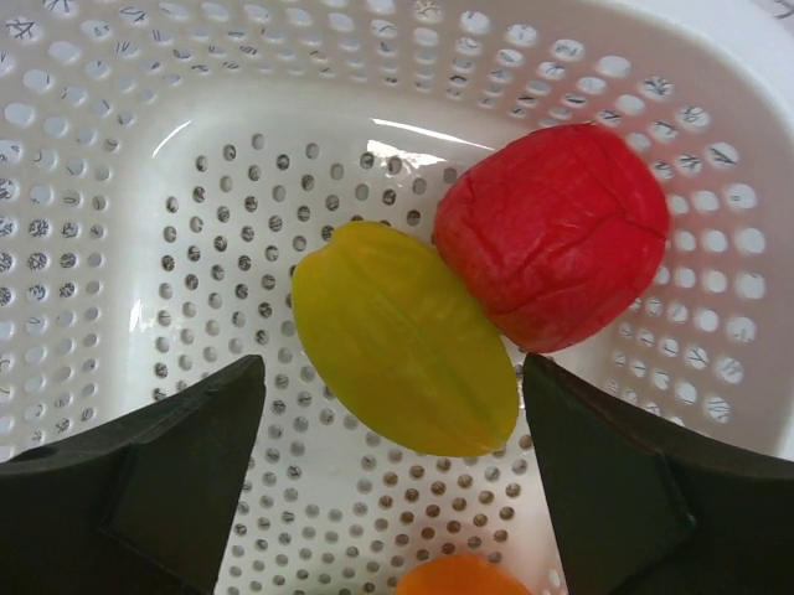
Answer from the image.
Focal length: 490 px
Q: To shove the red fruit at [552, 228] toward the middle of the image, which side of it do you press on, left or right?
A: right
Q: If you set aside whichever of the orange fruit at [464, 573] and the red fruit at [552, 228] is farther from the camera, is the orange fruit at [464, 573] what remains?
A: no
Q: Flicking between left and right images of a stereo camera here, which would appear to jump more: the orange fruit at [464, 573] or the red fruit at [552, 228]?
A: the red fruit
